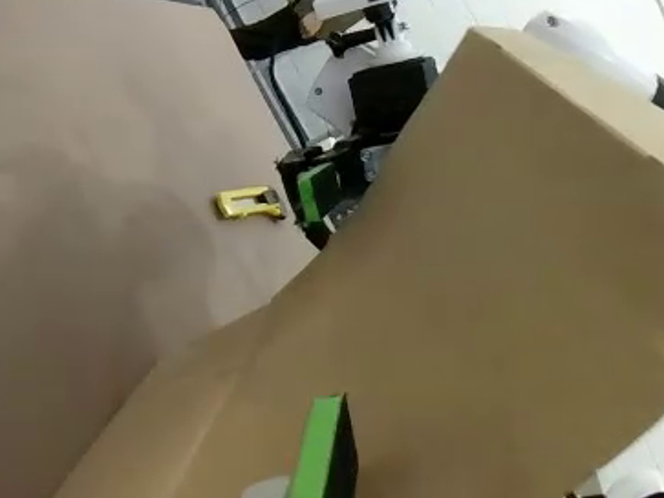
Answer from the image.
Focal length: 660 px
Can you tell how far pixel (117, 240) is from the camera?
39.4 cm
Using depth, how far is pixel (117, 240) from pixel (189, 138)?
18.7 cm
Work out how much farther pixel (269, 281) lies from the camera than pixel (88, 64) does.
15.1 cm
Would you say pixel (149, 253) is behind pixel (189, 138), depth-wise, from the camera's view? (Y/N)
N
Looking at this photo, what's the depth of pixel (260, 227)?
62.5 cm
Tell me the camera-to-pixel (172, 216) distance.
47.3 cm
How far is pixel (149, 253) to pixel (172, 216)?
5.9 cm
